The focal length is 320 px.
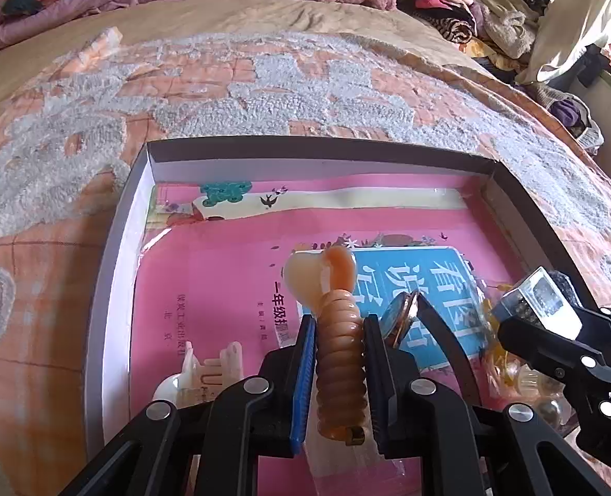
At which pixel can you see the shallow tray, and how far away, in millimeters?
(318, 150), 225 millimeters

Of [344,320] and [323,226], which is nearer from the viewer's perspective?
[344,320]

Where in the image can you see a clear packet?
(354, 464)

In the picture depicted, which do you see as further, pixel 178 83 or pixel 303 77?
pixel 303 77

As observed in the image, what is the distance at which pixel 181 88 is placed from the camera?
322 millimetres

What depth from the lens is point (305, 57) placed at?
1.436 feet

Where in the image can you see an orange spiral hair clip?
(339, 360)

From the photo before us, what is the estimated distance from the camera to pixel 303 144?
8.70 inches

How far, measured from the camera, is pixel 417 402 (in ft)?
0.233

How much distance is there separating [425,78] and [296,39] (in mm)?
245

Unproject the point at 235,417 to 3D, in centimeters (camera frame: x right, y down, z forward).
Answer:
(-1.7, 3.9, 6.6)

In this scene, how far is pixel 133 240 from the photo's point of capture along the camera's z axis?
6.71 inches

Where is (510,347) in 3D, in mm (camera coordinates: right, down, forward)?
(95, 47, 123)

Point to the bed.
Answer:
[53,209]

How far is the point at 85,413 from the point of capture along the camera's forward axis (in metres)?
0.090

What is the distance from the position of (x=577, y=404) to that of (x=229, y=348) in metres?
0.149

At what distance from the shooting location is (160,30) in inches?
21.00

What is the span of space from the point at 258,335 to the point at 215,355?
0.025m

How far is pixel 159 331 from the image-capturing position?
15.2cm

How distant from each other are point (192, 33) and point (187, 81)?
0.288 m

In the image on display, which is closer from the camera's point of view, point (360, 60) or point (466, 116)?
point (466, 116)
